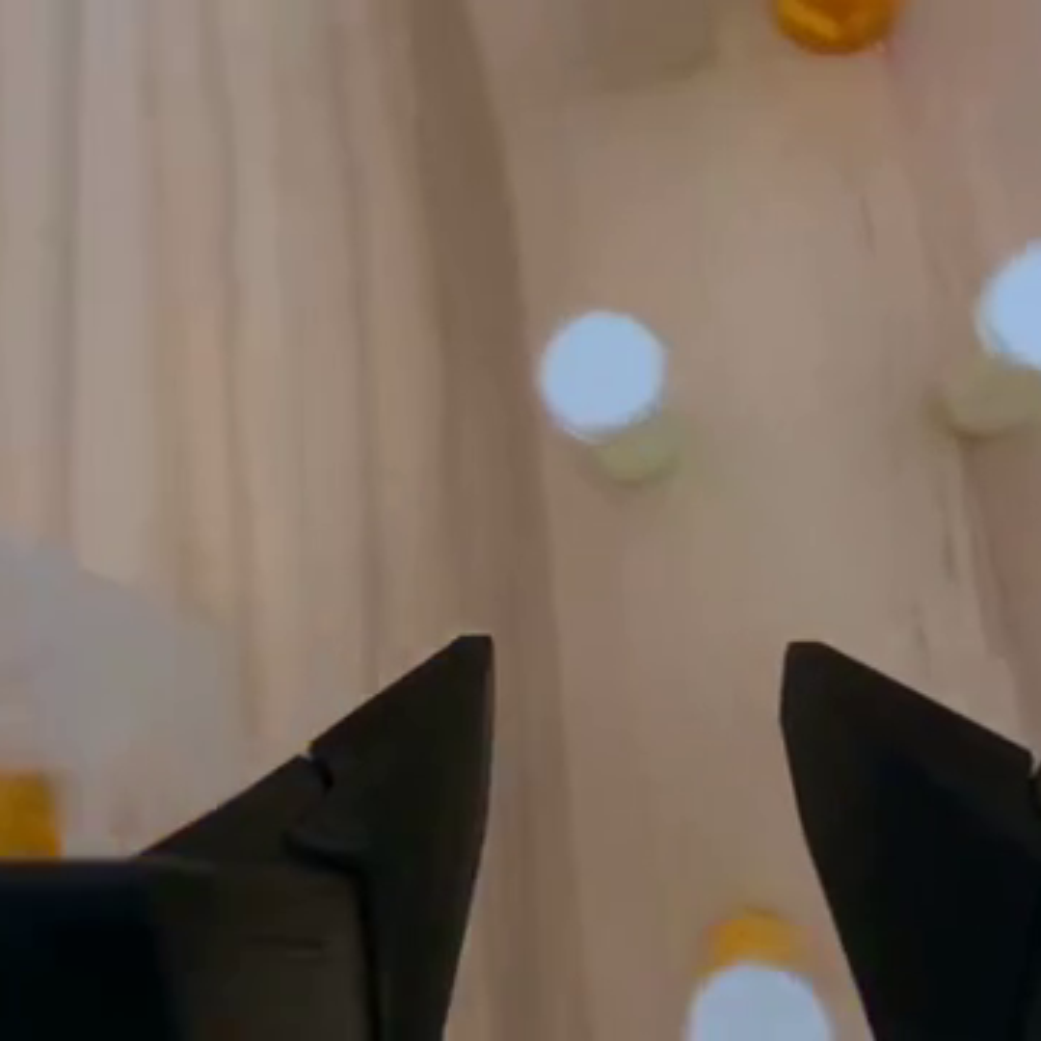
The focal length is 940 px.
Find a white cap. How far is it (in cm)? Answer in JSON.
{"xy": [605, 357], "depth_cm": 20.1}
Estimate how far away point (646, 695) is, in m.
0.248
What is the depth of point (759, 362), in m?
0.259
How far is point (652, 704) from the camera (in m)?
0.247
